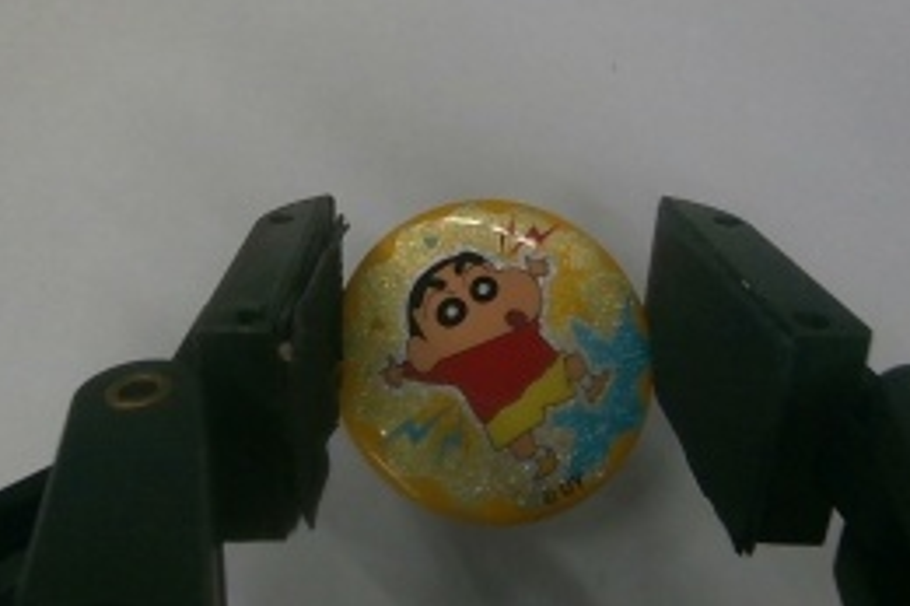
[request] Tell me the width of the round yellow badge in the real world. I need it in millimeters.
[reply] 36 mm
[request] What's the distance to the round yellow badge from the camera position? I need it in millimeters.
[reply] 89 mm
